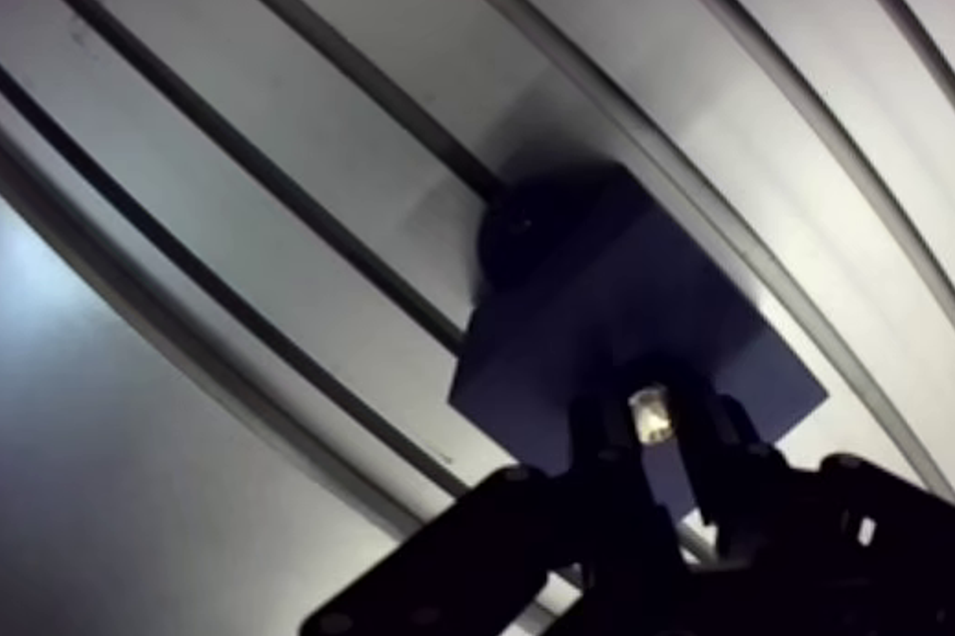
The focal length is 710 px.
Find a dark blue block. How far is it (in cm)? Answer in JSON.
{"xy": [611, 296], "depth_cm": 17.2}
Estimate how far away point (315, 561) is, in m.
0.293
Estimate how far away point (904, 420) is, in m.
0.267
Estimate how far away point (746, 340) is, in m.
0.176
